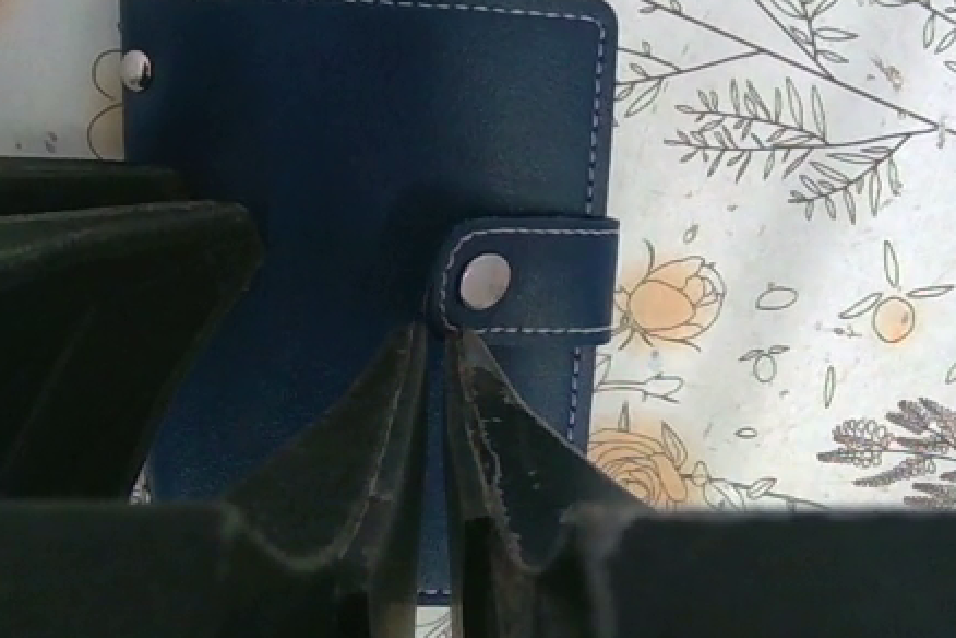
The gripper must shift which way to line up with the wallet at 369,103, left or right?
Left
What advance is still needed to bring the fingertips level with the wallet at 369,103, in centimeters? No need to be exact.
About 3 centimeters
